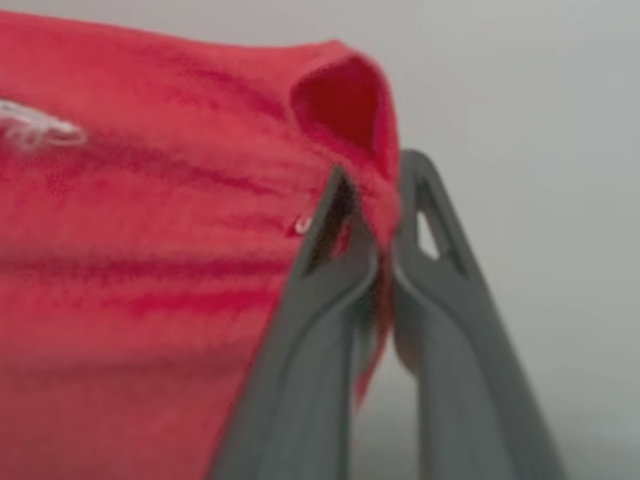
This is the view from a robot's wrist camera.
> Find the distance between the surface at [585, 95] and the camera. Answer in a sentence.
That's 15.2 inches.
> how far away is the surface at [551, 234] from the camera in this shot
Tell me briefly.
Approximately 17.8 inches.
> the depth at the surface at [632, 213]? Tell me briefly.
Estimated at 17.0 inches.
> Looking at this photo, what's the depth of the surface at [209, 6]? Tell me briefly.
15.3 inches or so.
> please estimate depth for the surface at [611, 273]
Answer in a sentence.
It's about 18.3 inches away.
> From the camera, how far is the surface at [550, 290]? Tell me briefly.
Approximately 19.0 inches.
